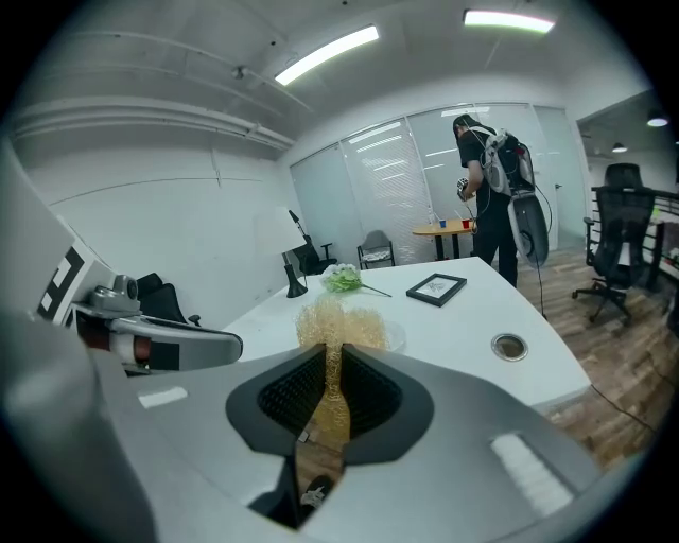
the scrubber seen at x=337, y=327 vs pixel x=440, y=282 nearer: The scrubber seen at x=337, y=327.
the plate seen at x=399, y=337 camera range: 28.9 centimetres.
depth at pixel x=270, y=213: 55.7 centimetres.
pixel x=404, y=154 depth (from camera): 190.6 centimetres.
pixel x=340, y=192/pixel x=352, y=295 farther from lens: Pixel x=340, y=192.
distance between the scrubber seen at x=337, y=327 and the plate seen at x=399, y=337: 23.4 centimetres.
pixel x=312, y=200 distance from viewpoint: 274.4 centimetres.
